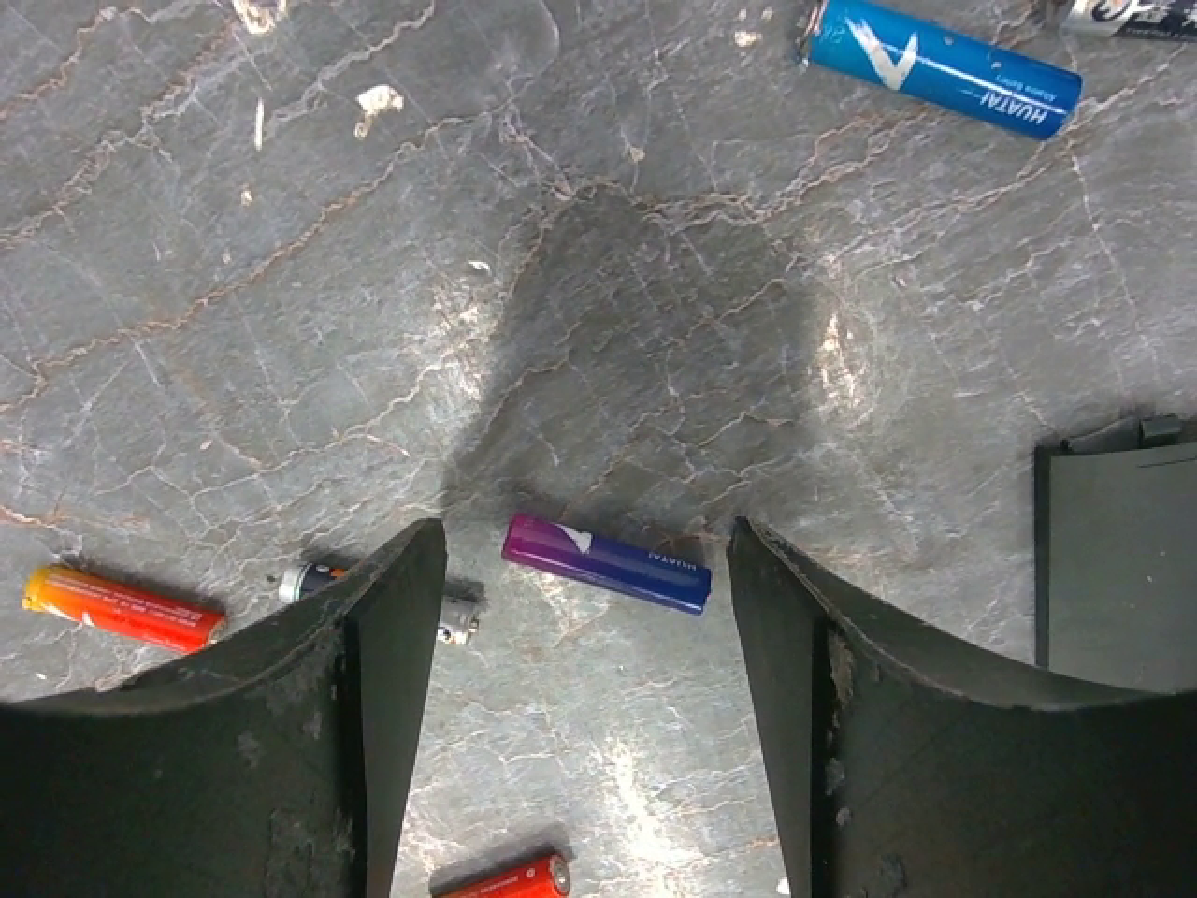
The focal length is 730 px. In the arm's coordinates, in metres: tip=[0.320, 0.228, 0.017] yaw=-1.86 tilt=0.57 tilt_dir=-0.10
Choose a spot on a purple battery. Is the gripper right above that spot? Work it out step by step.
Purple battery: at (605, 564)
Going straight down, the gripper lands at: (584, 539)
Error right in the image ≈ 0.005 m
Error up in the image ≈ -0.004 m
Image right, in the arm's axes = (cos(yaw), sin(yaw)) = (cos(-1.86), sin(-1.86)) = (-0.285, -0.958)
Image up, in the arm's axes = (-sin(yaw), cos(yaw)) = (0.958, -0.285)
Move = error right · image right + error up · image up = 0.005 · (-0.285, -0.958) + (-0.004) · (0.958, -0.285) = (-0.005, -0.004) m
New position = tip + move = (0.320, 0.228) + (-0.005, -0.004) = (0.315, 0.224) m
Length of the move = √((-0.005)² + (-0.004)²) = 0.006 m
Lined up (within 0.02 m)? 0.006 < 0.02, so yes
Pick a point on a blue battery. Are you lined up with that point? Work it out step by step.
Blue battery: at (941, 68)
Going straight down, the gripper lands at: (584, 539)
Error right in the image ≈ 0.057 m
Error up in the image ≈ 0.084 m
Image right, in the arm's axes = (cos(yaw), sin(yaw)) = (cos(-1.86), sin(-1.86)) = (-0.285, -0.958)
Image up, in the arm's axes = (-sin(yaw), cos(yaw)) = (0.958, -0.285)
Move = error right · image right + error up · image up = 0.057 · (-0.285, -0.958) + 0.084 · (0.958, -0.285) = (0.064, -0.079) m
New position = tip + move = (0.320, 0.228) + (0.064, -0.079) = (0.384, 0.149) m
Length of the move = √(0.064² + (-0.079)²) = 0.102 m
Lined up (within 0.02 m)? 0.102 ≥ 0.02, so no
